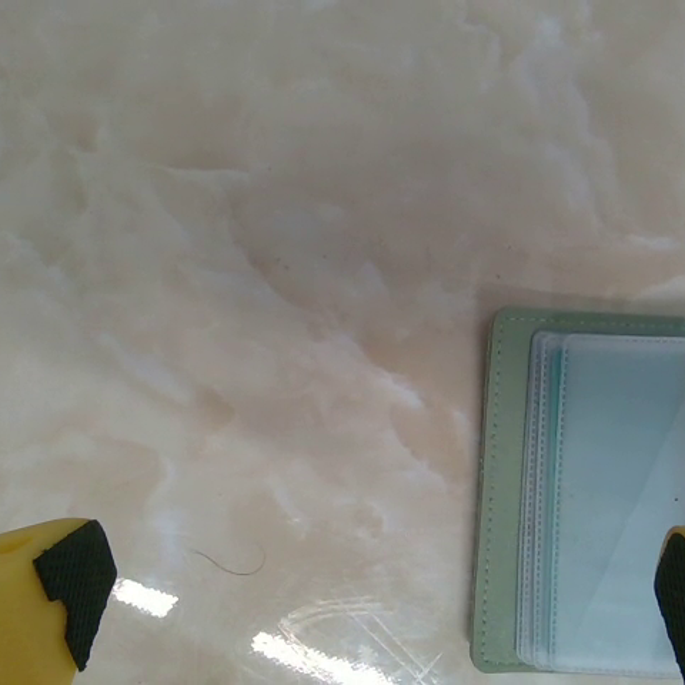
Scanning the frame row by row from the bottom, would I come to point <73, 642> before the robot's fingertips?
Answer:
yes
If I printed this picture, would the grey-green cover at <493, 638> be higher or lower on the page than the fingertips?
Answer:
lower
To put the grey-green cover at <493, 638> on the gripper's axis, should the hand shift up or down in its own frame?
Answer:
down
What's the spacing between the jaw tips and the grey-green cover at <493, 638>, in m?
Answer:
0.094
